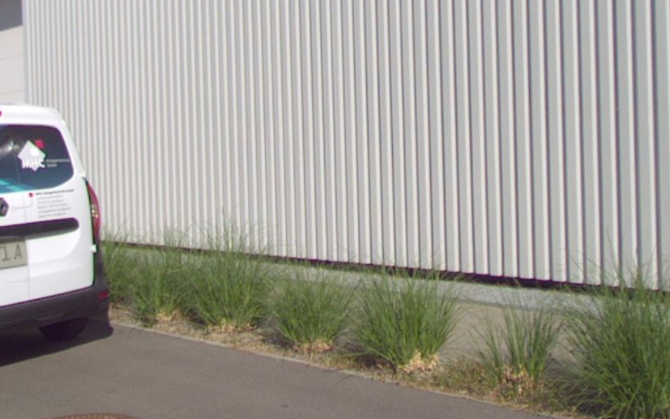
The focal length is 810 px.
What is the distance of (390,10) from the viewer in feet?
25.6

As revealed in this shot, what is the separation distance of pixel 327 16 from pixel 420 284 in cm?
284

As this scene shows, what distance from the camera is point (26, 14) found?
12.3 metres

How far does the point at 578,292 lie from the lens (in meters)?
6.91

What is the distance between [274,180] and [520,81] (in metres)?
3.11

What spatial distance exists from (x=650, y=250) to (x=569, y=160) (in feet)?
3.08

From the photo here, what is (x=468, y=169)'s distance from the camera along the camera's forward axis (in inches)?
291

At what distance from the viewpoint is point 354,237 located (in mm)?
8305

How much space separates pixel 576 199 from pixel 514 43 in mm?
1414

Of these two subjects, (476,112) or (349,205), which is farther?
(349,205)

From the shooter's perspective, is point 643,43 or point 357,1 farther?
point 357,1

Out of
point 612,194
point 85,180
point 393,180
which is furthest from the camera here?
point 393,180

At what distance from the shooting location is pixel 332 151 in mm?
8413

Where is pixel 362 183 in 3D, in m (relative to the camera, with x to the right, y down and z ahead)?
(0.27, -0.26, 8.21)

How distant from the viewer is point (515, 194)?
710cm

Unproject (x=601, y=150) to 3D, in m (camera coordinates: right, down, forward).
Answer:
(2.15, -0.47, 6.61)

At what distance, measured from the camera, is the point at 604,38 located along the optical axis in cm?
646

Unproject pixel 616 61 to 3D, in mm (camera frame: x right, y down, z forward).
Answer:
(2228, -1139, 6437)

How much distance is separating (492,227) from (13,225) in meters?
4.08

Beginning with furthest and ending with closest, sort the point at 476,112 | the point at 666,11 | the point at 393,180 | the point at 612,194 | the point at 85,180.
the point at 393,180
the point at 476,112
the point at 612,194
the point at 666,11
the point at 85,180

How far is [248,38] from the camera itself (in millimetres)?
9125

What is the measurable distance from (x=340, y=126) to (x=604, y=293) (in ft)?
10.0
